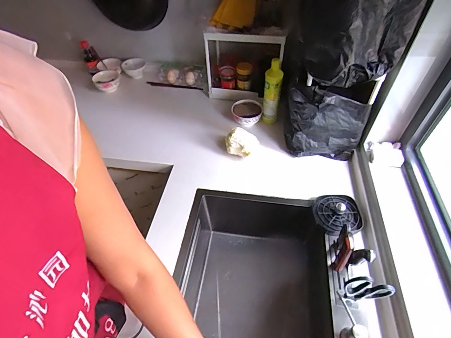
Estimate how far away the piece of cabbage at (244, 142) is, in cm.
89.3
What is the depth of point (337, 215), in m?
0.701
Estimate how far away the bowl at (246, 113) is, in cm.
101.9
